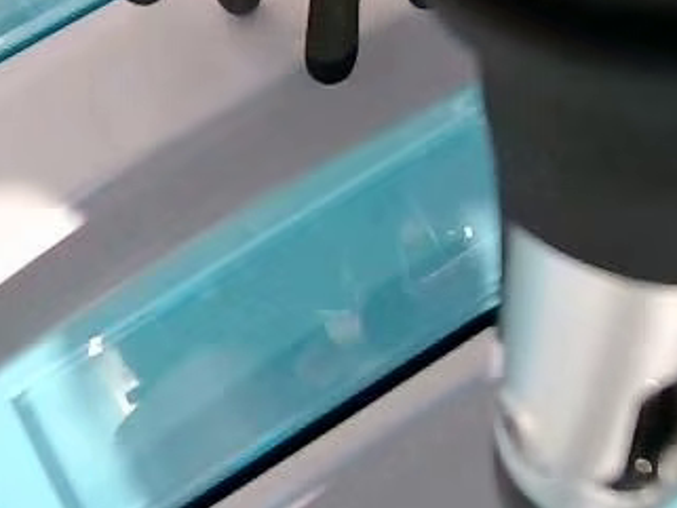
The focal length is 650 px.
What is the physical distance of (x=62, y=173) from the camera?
6.53 inches

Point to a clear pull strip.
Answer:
(249, 365)

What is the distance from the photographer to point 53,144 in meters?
0.168

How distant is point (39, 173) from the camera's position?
166mm

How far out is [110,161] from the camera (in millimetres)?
166

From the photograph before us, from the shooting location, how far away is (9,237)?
6.37 inches

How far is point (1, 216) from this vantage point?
0.163m
